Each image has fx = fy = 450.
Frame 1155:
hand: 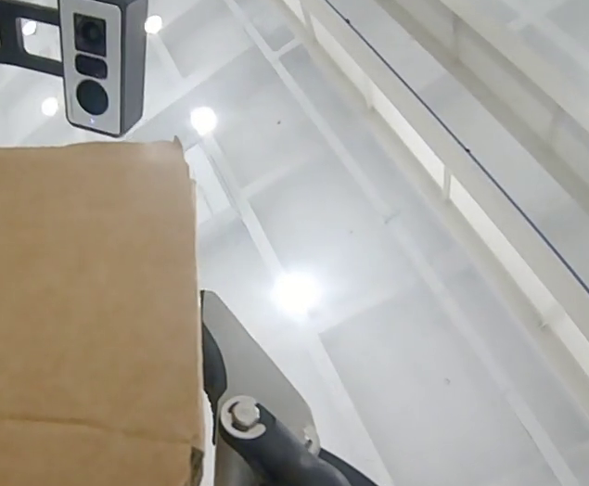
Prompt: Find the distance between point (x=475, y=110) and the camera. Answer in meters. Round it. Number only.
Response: 5.9

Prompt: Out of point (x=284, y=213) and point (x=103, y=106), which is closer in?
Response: point (x=103, y=106)

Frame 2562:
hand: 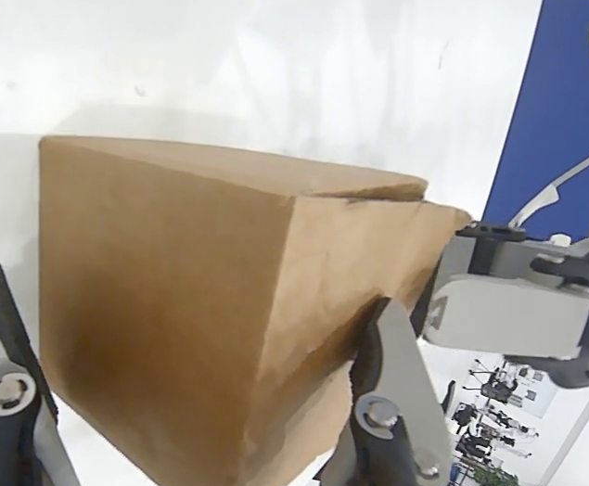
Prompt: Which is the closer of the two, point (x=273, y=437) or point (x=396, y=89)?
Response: point (x=273, y=437)

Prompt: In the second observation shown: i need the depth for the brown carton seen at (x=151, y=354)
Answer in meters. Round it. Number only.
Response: 0.1

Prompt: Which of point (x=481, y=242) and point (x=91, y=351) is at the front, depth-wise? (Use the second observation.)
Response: point (x=91, y=351)

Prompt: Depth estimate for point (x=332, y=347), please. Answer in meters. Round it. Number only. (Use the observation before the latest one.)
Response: 5.6

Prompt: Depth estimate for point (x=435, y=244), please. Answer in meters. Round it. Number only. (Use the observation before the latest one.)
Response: 5.8

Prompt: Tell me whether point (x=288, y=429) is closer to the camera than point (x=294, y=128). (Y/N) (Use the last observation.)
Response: Y

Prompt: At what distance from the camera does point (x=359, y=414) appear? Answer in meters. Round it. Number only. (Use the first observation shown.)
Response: 5.3

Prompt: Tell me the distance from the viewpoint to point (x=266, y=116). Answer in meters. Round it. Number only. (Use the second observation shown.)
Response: 0.2

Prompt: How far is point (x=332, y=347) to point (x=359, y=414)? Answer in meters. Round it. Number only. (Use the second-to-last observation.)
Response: 0.9

